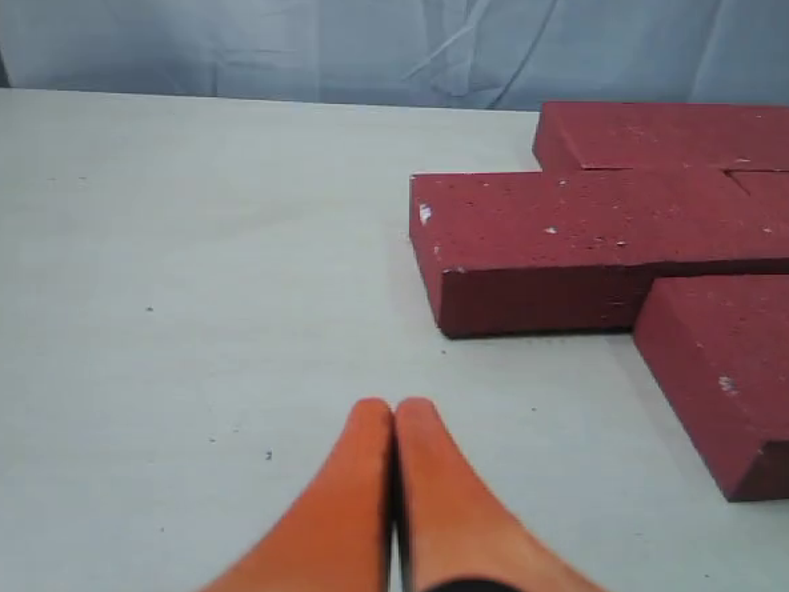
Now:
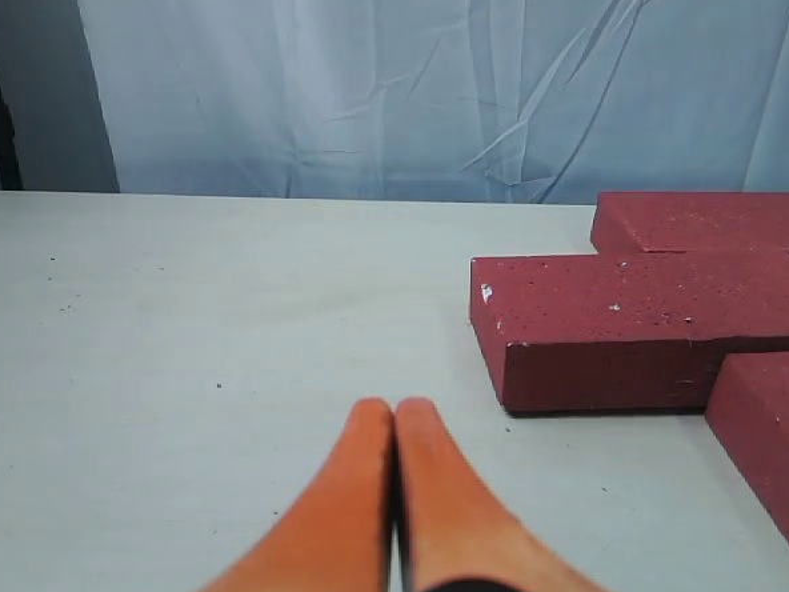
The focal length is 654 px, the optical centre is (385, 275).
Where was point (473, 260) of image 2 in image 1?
[413, 177]
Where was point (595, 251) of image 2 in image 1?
[536, 166]
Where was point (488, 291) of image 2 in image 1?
[426, 212]
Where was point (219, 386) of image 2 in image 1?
[147, 310]
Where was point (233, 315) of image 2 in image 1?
[160, 233]
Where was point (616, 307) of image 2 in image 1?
[552, 230]
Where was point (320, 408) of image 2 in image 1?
[254, 334]
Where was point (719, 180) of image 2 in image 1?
[661, 89]
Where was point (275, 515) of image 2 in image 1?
[208, 445]
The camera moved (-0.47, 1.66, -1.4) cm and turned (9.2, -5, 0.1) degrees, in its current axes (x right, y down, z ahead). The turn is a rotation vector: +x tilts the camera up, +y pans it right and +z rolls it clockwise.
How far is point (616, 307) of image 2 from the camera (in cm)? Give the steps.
Same point in image 1: (552, 230)
Lens distortion: small
Corrected for the turn = (552, 230) rotated by (-9.2, 5, -0.1) degrees = (615, 335)
Parallax in y = 335 − 307 = 28 px
Pixels from centre = 335 − 275 = 60 px
Depth = (focal length × move down − pixels from centre × move ahead) / parallax = (654 × 1.66 − 60 × (-1.4)) / 28 = (1085.64 − (-84)) / 28 = 1169.64 / 28 = 41.8 cm
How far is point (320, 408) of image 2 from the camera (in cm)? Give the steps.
Same point in image 1: (254, 334)
Lens distortion: small
Corrected for the turn = (254, 334) rotated by (-9.2, 5, -0.1) degrees = (310, 441)
Parallax in y = 441 − 408 = 33 px
Pixels from centre = 441 − 275 = 166 px
Depth = (focal length × move down − pixels from centre × move ahead) / parallax = (654 × 1.66 − 166 × (-1.4)) / 33 = (1085.64 − (-232.4)) / 33 = 1318.04 / 33 = 39.9 cm
